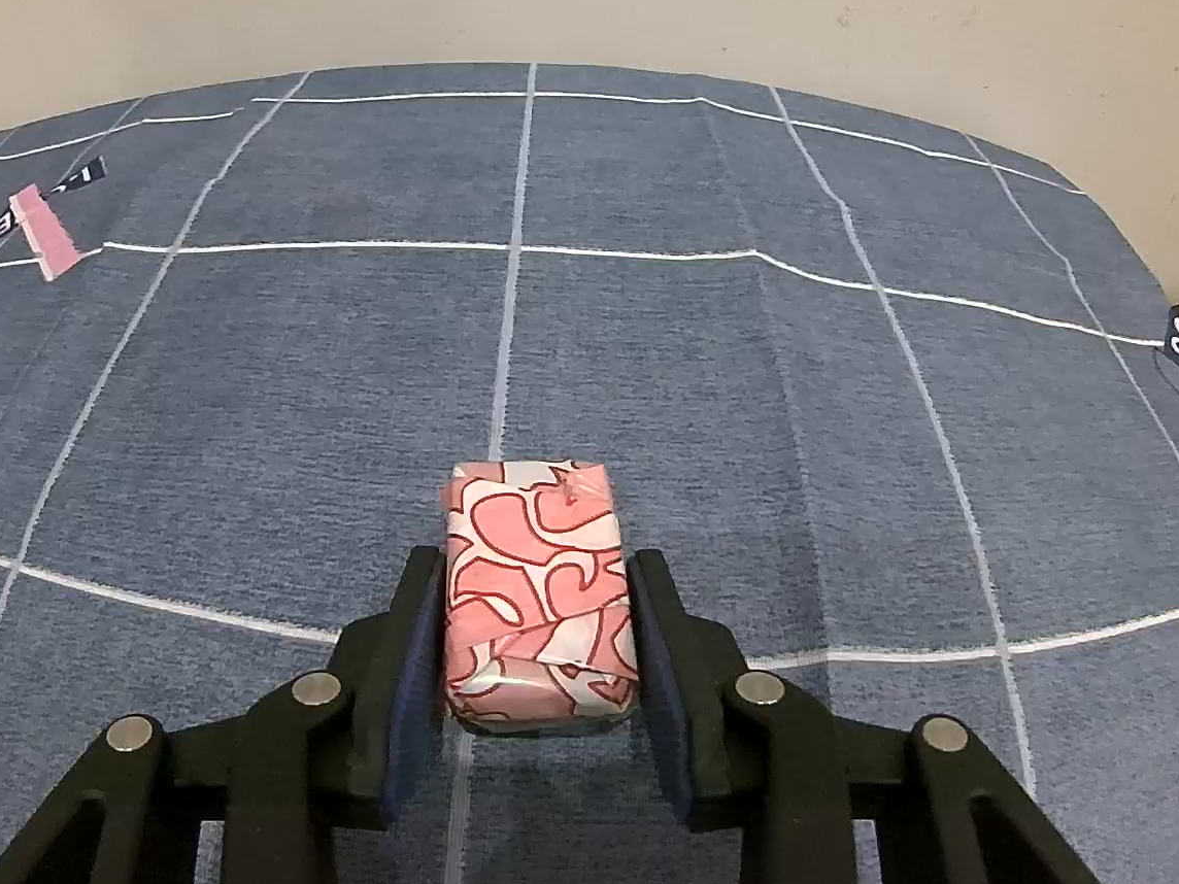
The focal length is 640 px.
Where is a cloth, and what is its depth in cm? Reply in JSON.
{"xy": [745, 379], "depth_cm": 16.3}
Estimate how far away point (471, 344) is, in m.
0.170
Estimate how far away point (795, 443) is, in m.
0.150
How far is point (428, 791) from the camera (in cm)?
10.0
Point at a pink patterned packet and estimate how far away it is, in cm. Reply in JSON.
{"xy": [534, 596], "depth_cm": 10.1}
